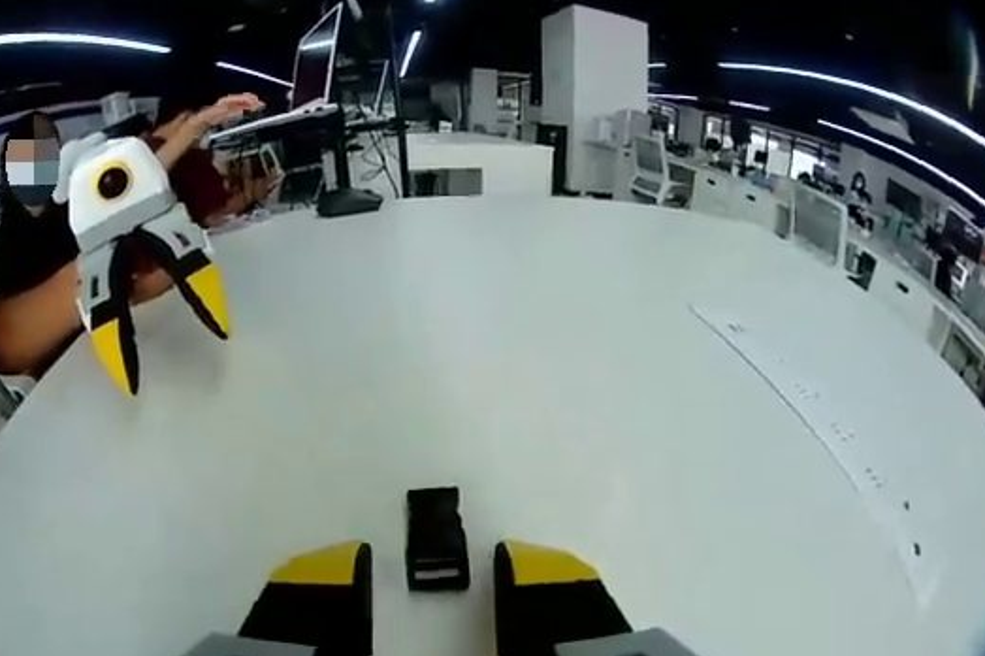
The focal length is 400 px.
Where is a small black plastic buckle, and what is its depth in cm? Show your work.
Pixel: (437, 536)
Edges: (407, 539), (466, 539)
Span in the image = 466 - 407 = 59 px
Actual span ≈ 2.0 cm
Distance from the camera = focal length * actual span / span in the image = 400 * 2.0 / 59 = 13.6 cm
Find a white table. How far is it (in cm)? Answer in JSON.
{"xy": [648, 340], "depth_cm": 24.8}
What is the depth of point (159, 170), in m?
0.19
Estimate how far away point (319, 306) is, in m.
0.30
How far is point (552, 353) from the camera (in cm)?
23.7
